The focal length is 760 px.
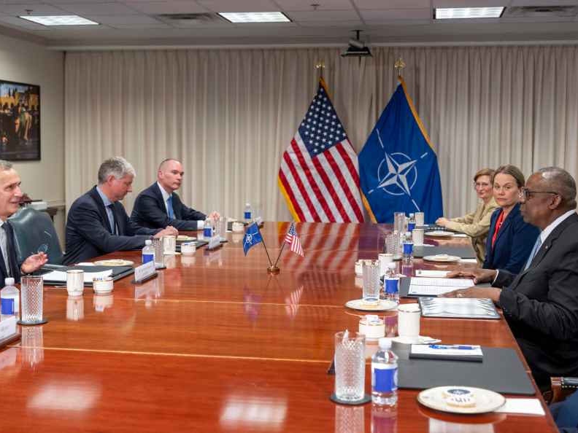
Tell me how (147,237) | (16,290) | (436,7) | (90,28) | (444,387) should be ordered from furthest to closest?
(90,28), (436,7), (147,237), (16,290), (444,387)

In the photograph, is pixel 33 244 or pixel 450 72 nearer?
pixel 33 244

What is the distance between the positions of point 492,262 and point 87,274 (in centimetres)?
254

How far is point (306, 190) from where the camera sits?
897 centimetres

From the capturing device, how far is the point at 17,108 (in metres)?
8.48

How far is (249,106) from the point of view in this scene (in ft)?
30.2

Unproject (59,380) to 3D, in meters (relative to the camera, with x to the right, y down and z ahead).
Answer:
(-0.63, 0.45, 2.09)

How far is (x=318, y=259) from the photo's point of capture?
15.4ft

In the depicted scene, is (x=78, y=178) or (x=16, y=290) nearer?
(x=16, y=290)

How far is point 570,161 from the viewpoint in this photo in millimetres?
8607

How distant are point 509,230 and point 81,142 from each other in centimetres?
635

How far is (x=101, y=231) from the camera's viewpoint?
504cm

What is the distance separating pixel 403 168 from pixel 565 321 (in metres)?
5.91

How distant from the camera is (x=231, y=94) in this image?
9.24 metres

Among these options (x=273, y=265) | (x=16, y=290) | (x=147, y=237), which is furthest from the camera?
(x=147, y=237)

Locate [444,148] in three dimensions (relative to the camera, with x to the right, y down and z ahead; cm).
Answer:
(180, -79, 890)

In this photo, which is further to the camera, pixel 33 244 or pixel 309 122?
pixel 309 122

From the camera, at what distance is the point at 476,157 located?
8.80m

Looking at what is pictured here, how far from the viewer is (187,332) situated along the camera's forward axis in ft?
8.86

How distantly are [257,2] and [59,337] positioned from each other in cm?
497

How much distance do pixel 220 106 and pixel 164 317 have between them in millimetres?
6600

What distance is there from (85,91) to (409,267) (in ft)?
21.0

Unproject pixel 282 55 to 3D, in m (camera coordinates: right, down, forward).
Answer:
(-0.07, -1.91, 9.05)
